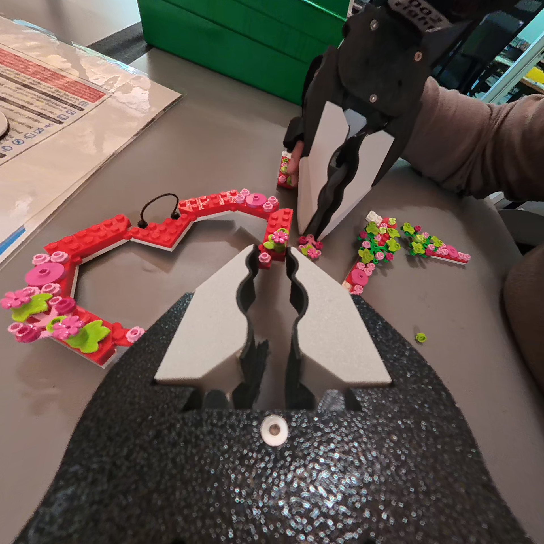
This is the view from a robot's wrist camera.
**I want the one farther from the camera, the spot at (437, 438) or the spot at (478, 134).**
The spot at (478, 134)

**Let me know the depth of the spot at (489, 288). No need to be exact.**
About 26cm

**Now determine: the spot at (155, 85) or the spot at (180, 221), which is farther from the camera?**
The spot at (155, 85)

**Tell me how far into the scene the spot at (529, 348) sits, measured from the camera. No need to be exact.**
About 21cm

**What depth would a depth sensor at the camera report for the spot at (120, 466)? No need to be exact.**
About 4cm

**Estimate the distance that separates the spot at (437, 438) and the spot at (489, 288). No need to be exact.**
About 30cm

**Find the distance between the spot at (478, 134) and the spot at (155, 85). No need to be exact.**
About 39cm

